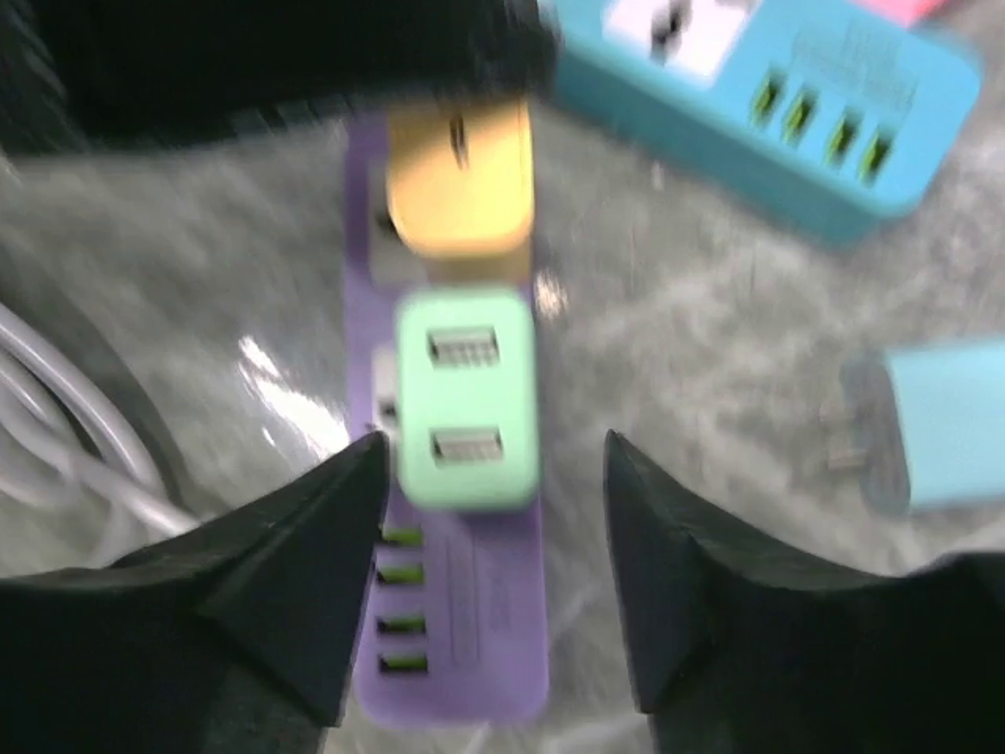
Question: If x runs from the photo's left edge rightward, is the blue power strip near (825, 110)'s x minus the yellow plug near (459, 164)'s x positive?
Answer: Yes.

Question: Which of the purple power strip near (479, 600) or the yellow plug near (459, 164) has the larger y coordinate if y increases upward in the image?
Answer: The yellow plug.

